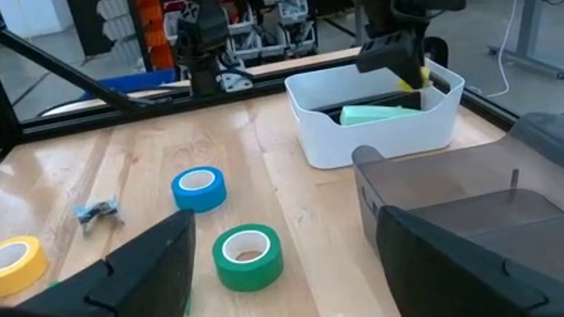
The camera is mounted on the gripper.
- 3D dist the surface at 557,100 to the surface at 318,98: 241.4 cm
- the surface at 527,4 ↔ the surface at 312,90 distance: 289.6 cm
- d(the surface at 173,97, the surface at 29,30): 524.0 cm
